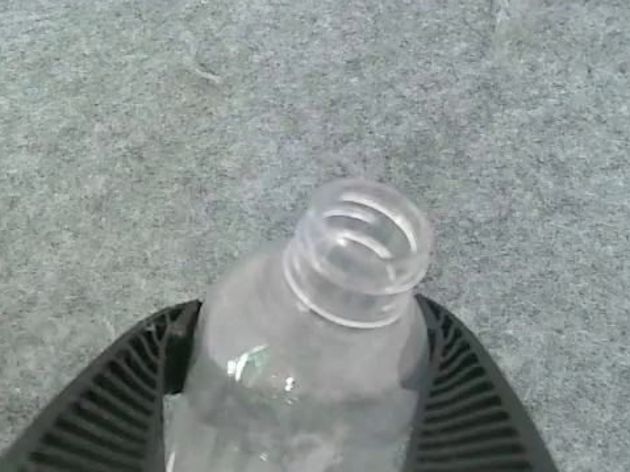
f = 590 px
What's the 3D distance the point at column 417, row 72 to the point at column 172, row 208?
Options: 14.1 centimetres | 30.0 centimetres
14.1 centimetres
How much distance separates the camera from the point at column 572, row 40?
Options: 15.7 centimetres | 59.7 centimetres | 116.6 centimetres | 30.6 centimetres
30.6 centimetres
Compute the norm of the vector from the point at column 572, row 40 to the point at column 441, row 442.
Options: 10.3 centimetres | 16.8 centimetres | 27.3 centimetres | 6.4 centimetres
27.3 centimetres
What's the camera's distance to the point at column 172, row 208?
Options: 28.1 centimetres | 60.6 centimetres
28.1 centimetres
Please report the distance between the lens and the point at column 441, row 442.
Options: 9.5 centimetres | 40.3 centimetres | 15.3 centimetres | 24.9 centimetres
9.5 centimetres
